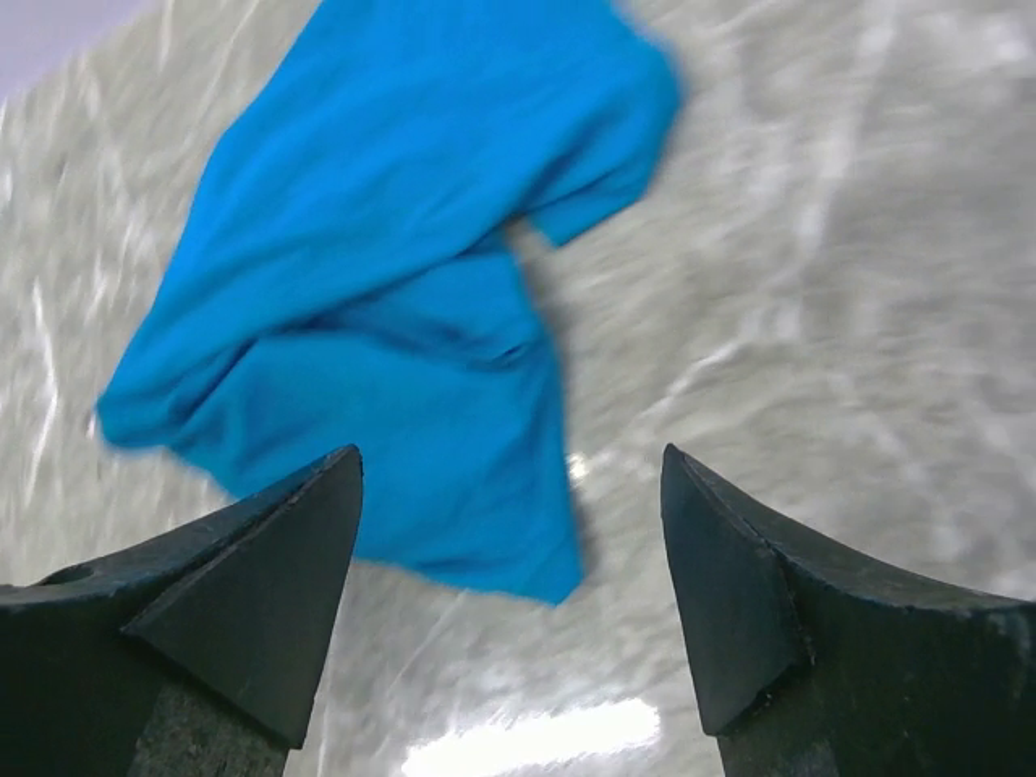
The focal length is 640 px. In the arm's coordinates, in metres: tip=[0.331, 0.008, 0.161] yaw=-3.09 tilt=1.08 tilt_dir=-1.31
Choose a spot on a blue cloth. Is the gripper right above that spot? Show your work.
Blue cloth: at (343, 303)
Spot straight below the gripper: (643, 477)
Error right in the picture ≈ -0.138 m
Error up in the picture ≈ 0.084 m
Picture right, in the arm's axes = (cos(yaw), sin(yaw)) = (cos(-3.09), sin(-3.09)) = (-0.999, -0.052)
Picture up, in the arm's axes = (-sin(yaw), cos(yaw)) = (0.052, -0.999)
Move = error right × picture right + error up × picture up = -0.138 × (-0.999, -0.052) + 0.084 × (0.052, -0.999) = (0.142, -0.077) m
Target = tip + move = (0.331, 0.008) + (0.142, -0.077) = (0.473, -0.069) m
Distance to move = √(0.142² + (-0.077)²) = 0.162 m
Lined up (within 0.02 m)? 0.162 ≥ 0.02, so no
